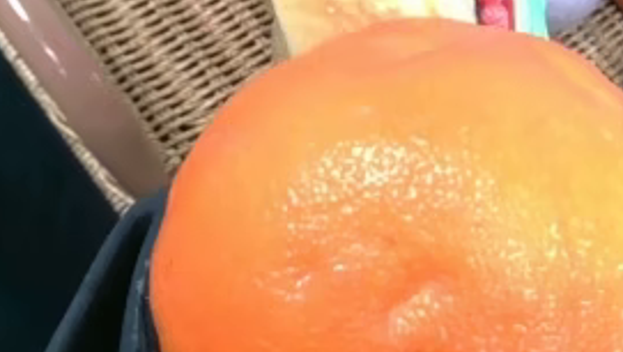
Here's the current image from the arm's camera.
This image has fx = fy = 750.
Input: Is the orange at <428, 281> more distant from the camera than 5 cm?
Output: Yes.
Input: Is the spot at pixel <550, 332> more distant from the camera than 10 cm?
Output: No.
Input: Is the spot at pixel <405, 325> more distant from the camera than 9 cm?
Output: No.
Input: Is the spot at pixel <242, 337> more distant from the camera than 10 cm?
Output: No.
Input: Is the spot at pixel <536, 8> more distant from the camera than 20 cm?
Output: Yes.
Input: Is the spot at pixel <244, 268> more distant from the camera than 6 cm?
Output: Yes.
